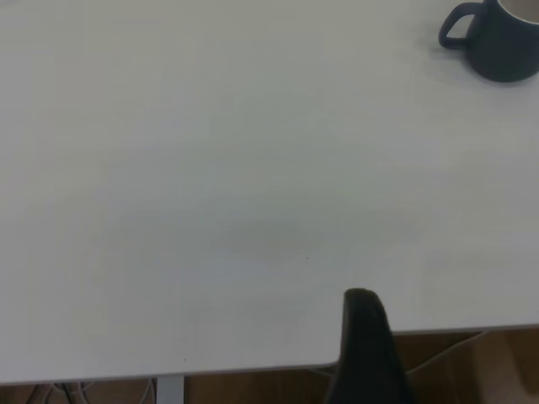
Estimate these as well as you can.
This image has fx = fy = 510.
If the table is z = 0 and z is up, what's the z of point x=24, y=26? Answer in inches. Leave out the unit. 0.0
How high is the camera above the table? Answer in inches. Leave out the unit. 17.8
